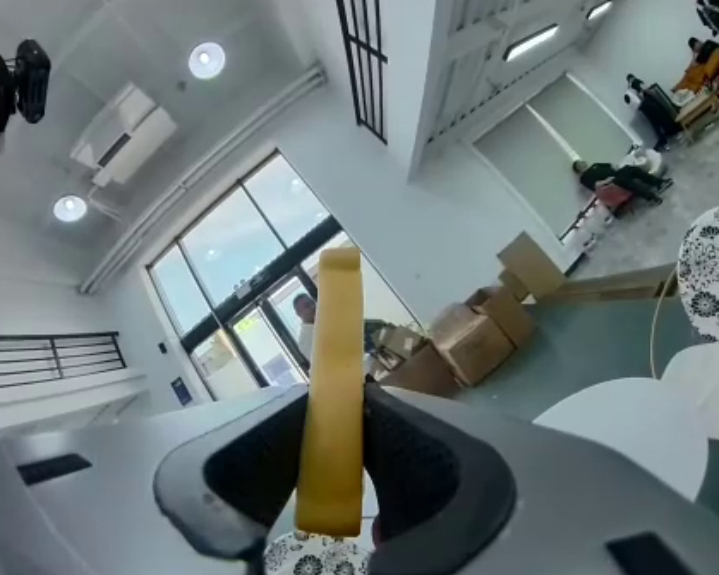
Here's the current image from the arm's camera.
[request] As seen in the photo, which lies farther from the camera: the spot at pixel (x=558, y=287) or the spot at pixel (x=160, y=218)?
[reply] The spot at pixel (x=160, y=218)
[request] As seen in the photo, which lies farther from the camera: the spot at pixel (x=93, y=227) or the spot at pixel (x=510, y=57)?
[reply] The spot at pixel (x=93, y=227)
[request] Please tell me the depth of the spot at pixel (x=160, y=405) as seen from the camera. Use metres.
[reply] Approximately 3.54 m
